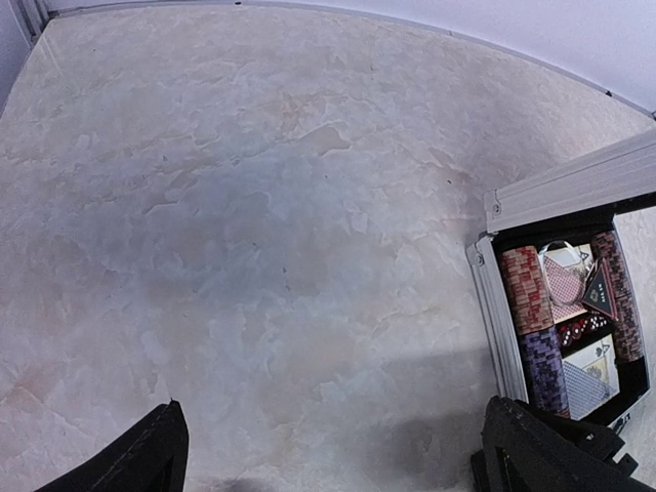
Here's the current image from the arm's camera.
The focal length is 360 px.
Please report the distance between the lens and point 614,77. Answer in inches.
18.6 inches

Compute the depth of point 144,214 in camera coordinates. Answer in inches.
9.7 inches

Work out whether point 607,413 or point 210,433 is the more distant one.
point 607,413

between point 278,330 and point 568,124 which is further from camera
point 568,124

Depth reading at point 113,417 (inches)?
7.8 inches

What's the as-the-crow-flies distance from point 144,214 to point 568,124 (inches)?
20.3 inches

